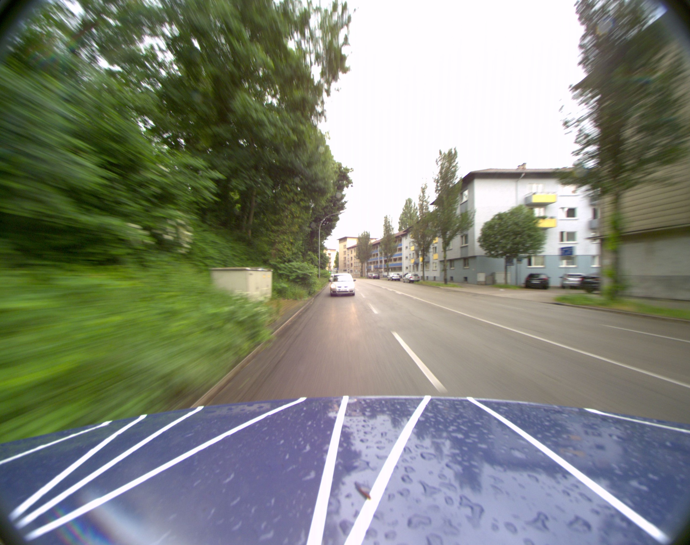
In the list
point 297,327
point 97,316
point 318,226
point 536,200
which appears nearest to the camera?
point 97,316

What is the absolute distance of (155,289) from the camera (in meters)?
5.44

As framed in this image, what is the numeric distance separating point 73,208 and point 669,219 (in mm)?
22220

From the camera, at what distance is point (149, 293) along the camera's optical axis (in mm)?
4950

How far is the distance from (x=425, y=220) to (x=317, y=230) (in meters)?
14.9

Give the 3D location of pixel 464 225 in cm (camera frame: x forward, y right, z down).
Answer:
(2445, 1191, -500)

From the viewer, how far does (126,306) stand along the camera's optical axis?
4011 mm

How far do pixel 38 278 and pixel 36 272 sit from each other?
0.29 meters

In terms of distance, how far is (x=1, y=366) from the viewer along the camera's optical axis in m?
1.84

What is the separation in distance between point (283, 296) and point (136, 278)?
7647 mm

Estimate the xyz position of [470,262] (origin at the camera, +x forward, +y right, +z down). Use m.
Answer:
(28.80, 14.74, -1.49)

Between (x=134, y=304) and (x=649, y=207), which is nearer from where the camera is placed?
(x=134, y=304)

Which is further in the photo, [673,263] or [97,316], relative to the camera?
[673,263]

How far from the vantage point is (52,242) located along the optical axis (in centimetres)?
477

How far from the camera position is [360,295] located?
15.6 meters

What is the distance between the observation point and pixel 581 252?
27304 mm

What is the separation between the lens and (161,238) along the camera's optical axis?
23.4ft

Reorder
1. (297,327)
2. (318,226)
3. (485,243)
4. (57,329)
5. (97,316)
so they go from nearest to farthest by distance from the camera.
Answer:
(57,329)
(97,316)
(297,327)
(485,243)
(318,226)

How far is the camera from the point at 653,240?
11.8m

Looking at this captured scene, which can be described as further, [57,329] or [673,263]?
[673,263]

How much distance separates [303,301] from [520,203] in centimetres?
2239

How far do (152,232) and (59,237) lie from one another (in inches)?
75.3

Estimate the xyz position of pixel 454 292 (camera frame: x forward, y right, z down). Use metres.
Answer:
(16.80, 7.52, 1.22)
